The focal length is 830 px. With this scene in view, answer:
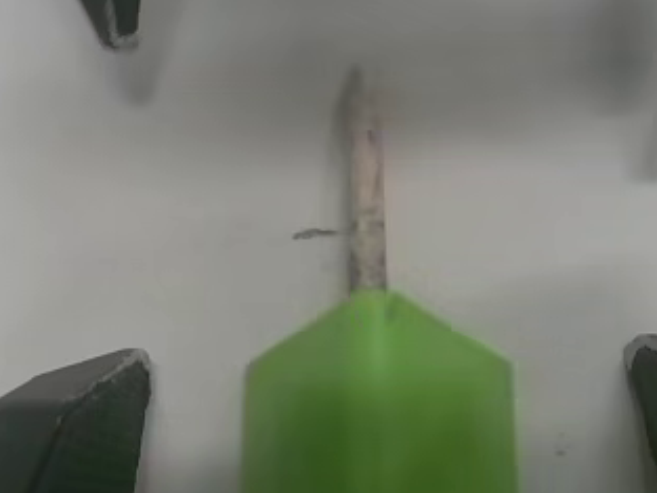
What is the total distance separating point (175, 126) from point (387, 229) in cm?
3.4

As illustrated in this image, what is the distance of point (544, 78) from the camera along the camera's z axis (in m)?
0.115

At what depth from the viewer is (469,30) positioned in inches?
4.70

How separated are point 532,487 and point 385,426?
0.085 feet

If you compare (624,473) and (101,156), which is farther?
(101,156)

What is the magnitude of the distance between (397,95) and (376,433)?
0.182ft

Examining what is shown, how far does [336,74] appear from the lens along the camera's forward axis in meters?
0.118

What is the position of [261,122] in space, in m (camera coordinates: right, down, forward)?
(-0.009, -0.017, 0.116)

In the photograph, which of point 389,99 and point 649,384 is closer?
point 649,384

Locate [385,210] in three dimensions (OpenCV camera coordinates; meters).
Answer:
(0.007, -0.005, 0.108)

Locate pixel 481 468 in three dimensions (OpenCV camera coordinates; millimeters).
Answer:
(16, 23, 85)

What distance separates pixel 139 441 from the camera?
95 mm

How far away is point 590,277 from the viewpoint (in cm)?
10.2

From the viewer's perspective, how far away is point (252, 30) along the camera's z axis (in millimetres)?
123

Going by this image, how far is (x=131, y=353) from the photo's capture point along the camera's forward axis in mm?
97

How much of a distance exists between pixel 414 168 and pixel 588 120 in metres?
0.024

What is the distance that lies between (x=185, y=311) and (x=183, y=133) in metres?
0.027

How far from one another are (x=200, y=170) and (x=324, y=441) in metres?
0.048

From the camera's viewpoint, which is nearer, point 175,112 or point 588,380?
point 588,380

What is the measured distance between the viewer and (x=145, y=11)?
0.125 metres

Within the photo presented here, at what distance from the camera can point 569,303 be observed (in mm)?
101
